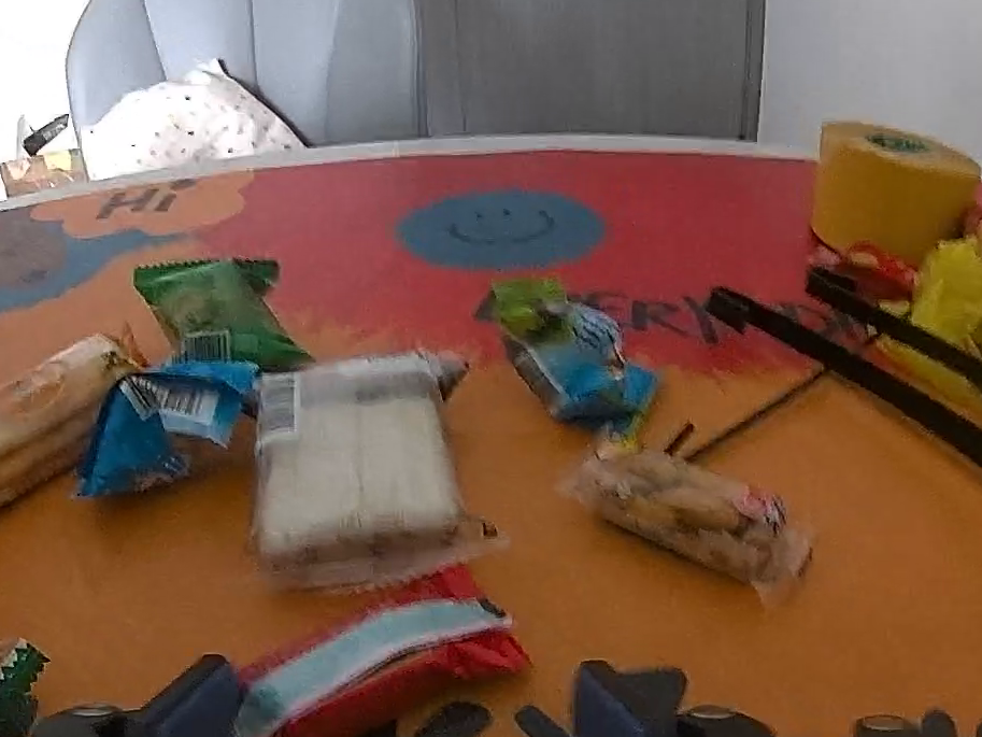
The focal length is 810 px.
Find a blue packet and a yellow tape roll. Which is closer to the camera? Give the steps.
Blue packet: at (173, 404), depth ≈ 22.1 cm
Yellow tape roll: at (897, 189), depth ≈ 27.6 cm
Depths: 22.1 < 27.6
Answer: blue packet
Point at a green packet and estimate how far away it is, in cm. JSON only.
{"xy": [210, 306], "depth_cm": 26.6}
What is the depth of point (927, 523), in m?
0.20
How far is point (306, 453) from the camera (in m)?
0.21
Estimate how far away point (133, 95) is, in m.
0.85
